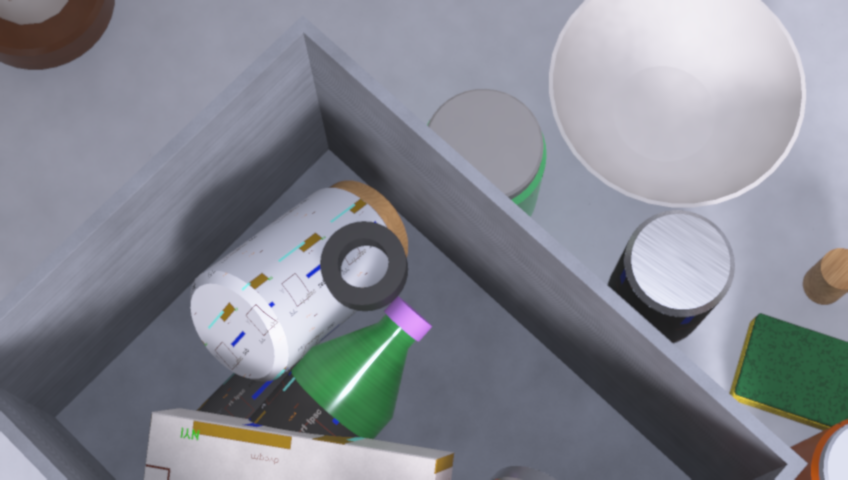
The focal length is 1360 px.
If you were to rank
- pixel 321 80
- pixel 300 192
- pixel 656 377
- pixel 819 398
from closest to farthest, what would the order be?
pixel 656 377, pixel 321 80, pixel 819 398, pixel 300 192

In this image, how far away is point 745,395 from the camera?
0.966 m

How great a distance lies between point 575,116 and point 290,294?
0.294m

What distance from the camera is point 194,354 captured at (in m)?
1.001

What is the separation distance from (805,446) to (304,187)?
1.348ft

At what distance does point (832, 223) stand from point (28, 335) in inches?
23.23

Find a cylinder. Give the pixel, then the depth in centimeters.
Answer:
(828,278), 96.5 centimeters

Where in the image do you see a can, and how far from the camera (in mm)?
(674, 271), 905 mm

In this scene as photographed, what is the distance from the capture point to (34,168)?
1.044 m

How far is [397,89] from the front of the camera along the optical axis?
41.72 inches

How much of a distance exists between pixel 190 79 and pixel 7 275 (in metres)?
0.205

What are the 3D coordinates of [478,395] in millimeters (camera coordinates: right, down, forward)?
(40, 114, 991)

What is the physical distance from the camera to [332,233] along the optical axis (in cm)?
88.9

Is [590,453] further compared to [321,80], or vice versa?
[590,453]

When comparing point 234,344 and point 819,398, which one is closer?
point 234,344

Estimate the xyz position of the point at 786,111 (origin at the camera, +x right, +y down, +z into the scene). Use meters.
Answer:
(0.269, -0.095, 1.005)

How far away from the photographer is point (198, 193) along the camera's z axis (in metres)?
0.892

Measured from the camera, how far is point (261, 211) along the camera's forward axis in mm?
1022

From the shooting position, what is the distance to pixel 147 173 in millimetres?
810
